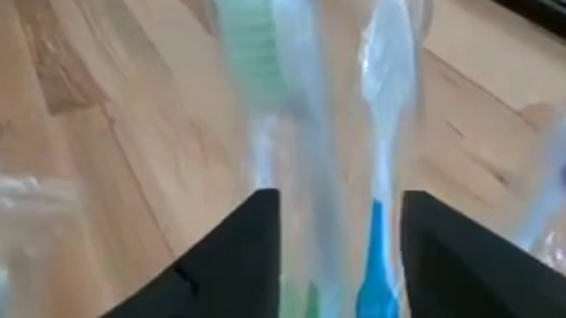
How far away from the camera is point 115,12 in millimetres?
524

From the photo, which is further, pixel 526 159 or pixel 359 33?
pixel 359 33

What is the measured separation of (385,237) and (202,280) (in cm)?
9.3

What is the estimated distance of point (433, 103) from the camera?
40.1cm

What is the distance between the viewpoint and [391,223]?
0.525 ft

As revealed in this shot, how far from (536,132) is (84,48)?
330 millimetres

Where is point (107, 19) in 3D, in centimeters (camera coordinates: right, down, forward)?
(-14.7, -11.7, 51.1)

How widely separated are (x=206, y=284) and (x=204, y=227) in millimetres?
255

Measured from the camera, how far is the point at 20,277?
0.994 feet

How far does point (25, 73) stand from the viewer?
450 millimetres

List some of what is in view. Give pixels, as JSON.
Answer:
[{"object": "wrapped green toothbrush", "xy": [252, 12]}]

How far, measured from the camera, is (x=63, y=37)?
490 mm

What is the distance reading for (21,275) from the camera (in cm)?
30.4

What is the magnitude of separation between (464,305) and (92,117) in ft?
1.183

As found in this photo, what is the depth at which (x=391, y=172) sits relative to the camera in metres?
0.160

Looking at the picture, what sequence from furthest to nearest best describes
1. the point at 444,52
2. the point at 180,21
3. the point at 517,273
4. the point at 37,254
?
the point at 180,21
the point at 444,52
the point at 37,254
the point at 517,273

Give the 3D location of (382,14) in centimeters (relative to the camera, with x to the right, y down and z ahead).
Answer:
(2.5, -3.7, 15.5)

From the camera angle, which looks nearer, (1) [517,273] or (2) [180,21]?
(1) [517,273]
